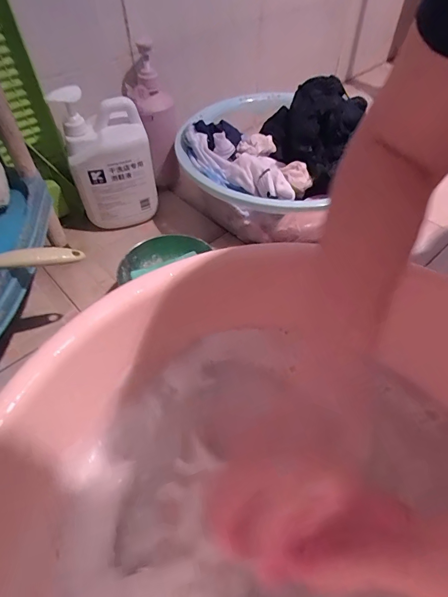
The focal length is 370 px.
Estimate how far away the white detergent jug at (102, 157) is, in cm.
64.8
